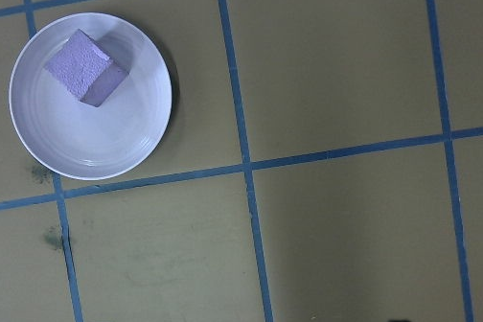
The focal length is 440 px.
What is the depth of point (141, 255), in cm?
55.7
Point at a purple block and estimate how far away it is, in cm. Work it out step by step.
Pixel: (89, 74)
Edge pixels: (62, 48), (110, 93)
Apparent span = √((110 − 62)² + (93 − 48)²) = 66 px
Actual span ≈ 7.5 cm
Distance = focal length × actual span ÷ apparent span = 440 × 7.5 ÷ 66 = 50.0 cm
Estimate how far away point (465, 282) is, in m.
0.531
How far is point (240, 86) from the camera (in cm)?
53.9
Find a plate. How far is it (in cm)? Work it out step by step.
Pixel: (87, 143)
Edge pixels: (90, 12), (90, 179)
Apparent span = 179 − 12 = 167 px
Actual span ≈ 19.8 cm
Distance = focal length × actual span ÷ apparent span = 440 × 19.8 ÷ 167 = 52.2 cm
